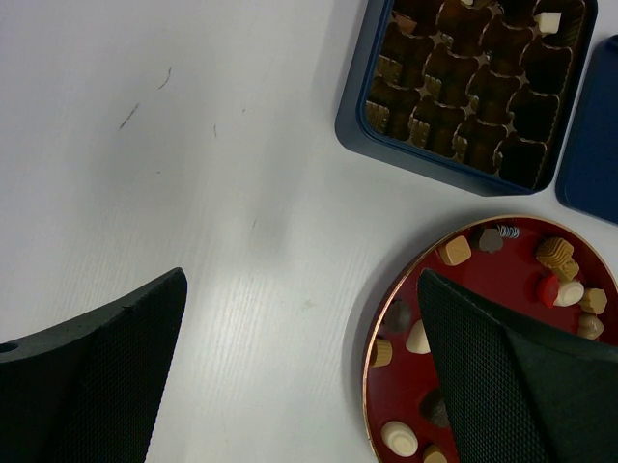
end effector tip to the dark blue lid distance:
39 centimeters.
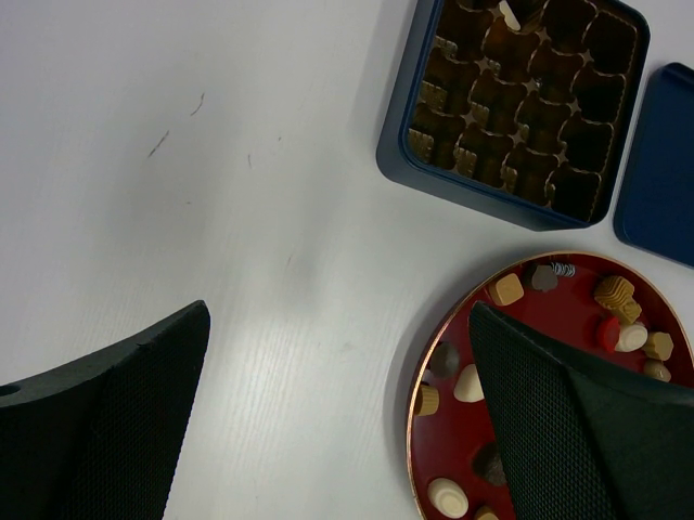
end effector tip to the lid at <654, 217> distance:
41 centimeters.
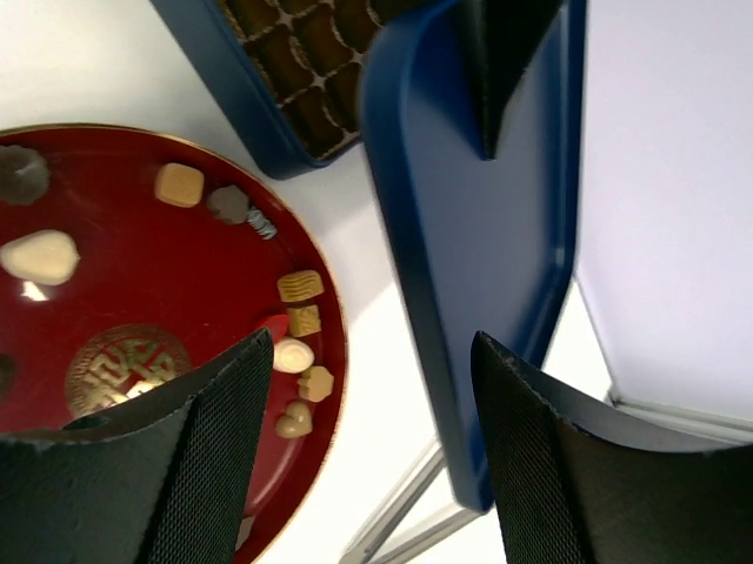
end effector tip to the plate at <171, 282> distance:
20 centimeters.
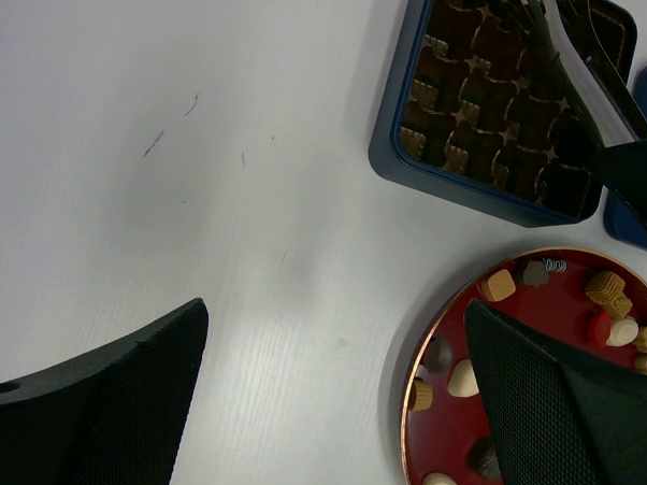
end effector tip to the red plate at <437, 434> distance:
27 centimeters.
